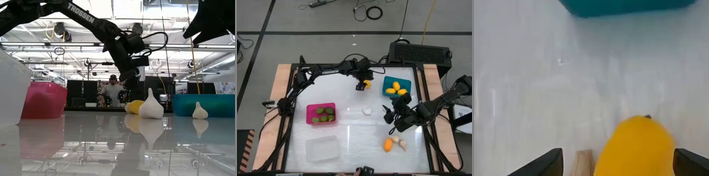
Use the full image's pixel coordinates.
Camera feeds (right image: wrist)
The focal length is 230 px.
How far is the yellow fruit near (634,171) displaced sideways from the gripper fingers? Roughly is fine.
8 millimetres right

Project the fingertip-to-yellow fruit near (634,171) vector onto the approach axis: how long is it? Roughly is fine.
about 14 millimetres

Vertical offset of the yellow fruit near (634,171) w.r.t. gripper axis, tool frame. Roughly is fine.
15 millimetres down

